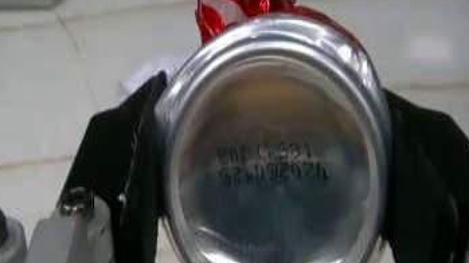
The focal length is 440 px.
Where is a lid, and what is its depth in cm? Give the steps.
Position in the image: (274, 117)
Opposite edges: (165, 177), (387, 159)
Size in the image = √((387 - 165)² + (177 - 159)²) = 223 px
Real size ≈ 5.6 cm
Distance from the camera = focal length × real size / size in the image = 440 × 5.6 / 223 = 11.0 cm
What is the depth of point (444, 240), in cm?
8.7
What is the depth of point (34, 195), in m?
0.392
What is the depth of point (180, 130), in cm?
11.2
